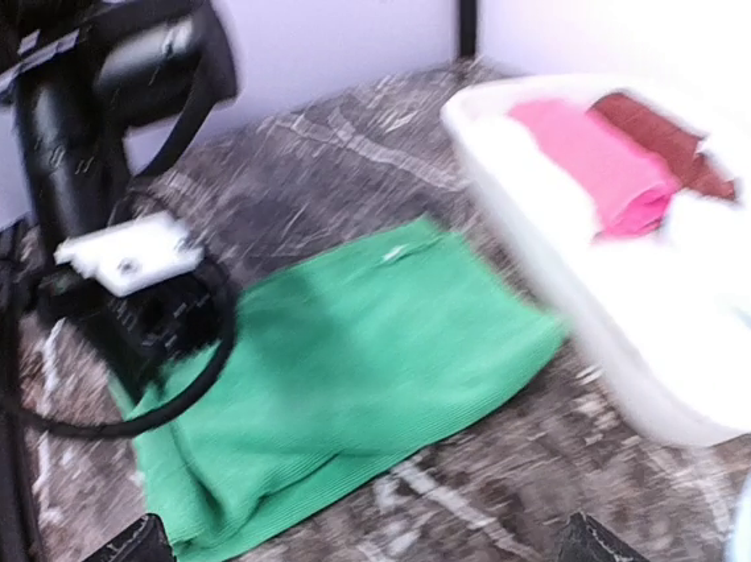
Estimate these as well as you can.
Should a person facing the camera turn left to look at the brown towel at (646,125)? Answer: yes
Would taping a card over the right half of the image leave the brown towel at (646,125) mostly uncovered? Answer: no
